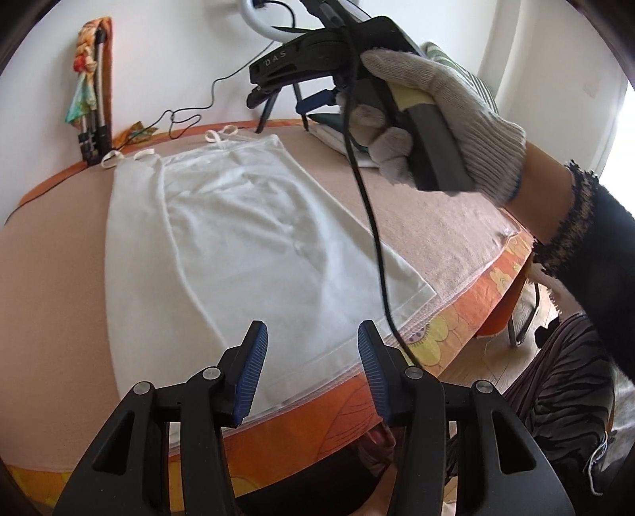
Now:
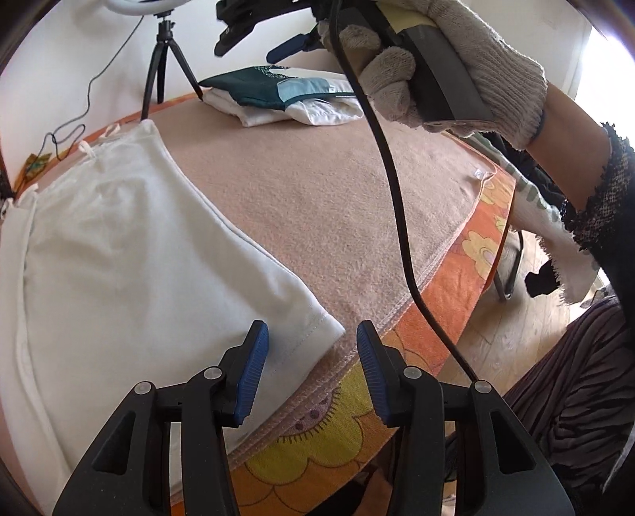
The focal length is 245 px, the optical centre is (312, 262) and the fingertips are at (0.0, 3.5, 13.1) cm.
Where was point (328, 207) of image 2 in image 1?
[417, 235]
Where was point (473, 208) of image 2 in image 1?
[499, 254]
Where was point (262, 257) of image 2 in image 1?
[392, 252]
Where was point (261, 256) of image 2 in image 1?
[392, 252]
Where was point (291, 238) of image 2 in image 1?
[401, 246]
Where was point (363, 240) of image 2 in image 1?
[437, 257]
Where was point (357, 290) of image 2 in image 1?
[435, 280]
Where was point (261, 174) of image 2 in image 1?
[376, 205]
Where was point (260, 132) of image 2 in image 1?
[367, 174]
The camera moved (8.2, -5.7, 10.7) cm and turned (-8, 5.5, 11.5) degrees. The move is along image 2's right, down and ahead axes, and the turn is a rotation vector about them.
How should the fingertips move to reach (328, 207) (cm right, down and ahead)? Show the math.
Same point in image 1: (417, 235)
Lens distortion: too large to triangulate
Estimated depth ≈ 19.1 cm
Right of the camera = (x − centre x) × depth ÷ focal length = (328 − 312) × 19.1 ÷ 245 = 1.2 cm
Down from the camera = (y − centre y) × depth ÷ focal length = (207 − 262) × 19.1 ÷ 245 = -4.3 cm
From the fingertips = (right, down, depth) − fingertips = (1.2, -4.3, 19.1) − (0.0, 3.5, 13.1) = (1.2, -7.8, 6.0) cm
Would closing now pinch that exact spot? no
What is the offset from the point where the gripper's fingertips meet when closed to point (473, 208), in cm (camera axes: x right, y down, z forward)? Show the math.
Same point in image 1: (499, 254)
Lens distortion: too large to triangulate
Estimated depth ≈ 23.3 cm
Right of the camera ≈ 18.5 cm
Down from the camera ≈ -6.2 cm
From the fingertips = (right, down, depth) − fingertips = (18.5, -6.2, 23.3) − (0.0, 3.5, 13.1) = (18.5, -9.7, 10.2) cm
Would closing now pinch that exact spot? no
